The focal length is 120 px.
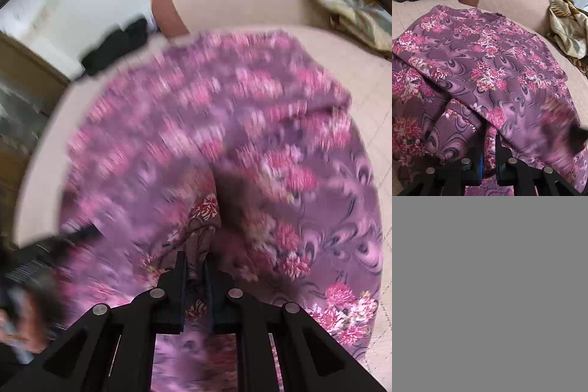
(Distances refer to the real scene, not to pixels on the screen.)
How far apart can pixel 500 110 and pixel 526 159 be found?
7.9 centimetres

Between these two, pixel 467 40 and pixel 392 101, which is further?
pixel 467 40

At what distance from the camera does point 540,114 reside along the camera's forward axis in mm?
178

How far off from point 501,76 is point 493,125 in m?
0.084

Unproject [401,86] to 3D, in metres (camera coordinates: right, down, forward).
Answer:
(-0.112, -0.018, 0.114)

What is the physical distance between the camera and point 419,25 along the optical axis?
16.0cm

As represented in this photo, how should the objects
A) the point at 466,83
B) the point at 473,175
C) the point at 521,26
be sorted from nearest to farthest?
the point at 473,175 < the point at 466,83 < the point at 521,26

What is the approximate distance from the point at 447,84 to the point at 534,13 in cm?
54.1

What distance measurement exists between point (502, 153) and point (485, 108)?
0.185ft

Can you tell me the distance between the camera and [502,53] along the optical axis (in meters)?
0.222

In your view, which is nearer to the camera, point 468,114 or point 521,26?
point 468,114

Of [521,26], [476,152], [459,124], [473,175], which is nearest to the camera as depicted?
[473,175]

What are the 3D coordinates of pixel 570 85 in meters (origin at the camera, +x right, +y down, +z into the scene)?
(0.283, -0.051, 0.335)

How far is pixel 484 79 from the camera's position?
0.522 feet

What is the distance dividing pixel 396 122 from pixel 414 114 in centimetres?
2.4

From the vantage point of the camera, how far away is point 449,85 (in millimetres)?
127

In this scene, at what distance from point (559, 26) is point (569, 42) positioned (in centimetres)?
9.1

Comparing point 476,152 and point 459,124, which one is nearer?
point 476,152

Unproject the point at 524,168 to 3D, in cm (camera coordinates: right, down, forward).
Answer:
(2.4, 4.7, 6.5)

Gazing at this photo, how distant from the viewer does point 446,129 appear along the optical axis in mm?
105

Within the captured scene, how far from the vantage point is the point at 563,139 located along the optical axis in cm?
17.2

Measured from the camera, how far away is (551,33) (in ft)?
1.499

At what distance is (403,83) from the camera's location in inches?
4.56
